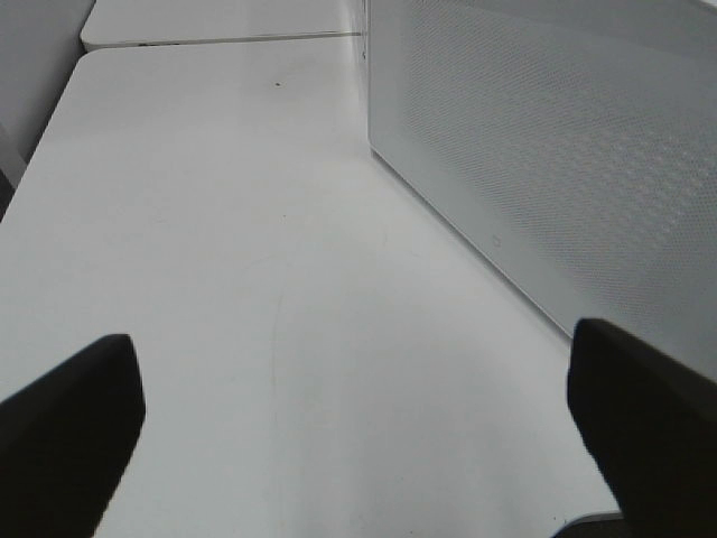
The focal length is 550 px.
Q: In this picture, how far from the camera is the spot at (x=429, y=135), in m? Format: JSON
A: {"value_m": 0.452}
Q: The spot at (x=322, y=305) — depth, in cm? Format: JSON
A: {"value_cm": 44.2}
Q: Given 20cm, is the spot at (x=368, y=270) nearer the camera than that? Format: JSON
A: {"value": false}
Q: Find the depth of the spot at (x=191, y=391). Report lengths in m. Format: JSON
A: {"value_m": 0.396}
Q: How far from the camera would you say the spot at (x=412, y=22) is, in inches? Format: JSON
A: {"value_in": 16.0}
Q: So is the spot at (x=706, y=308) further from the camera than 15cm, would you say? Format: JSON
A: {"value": true}
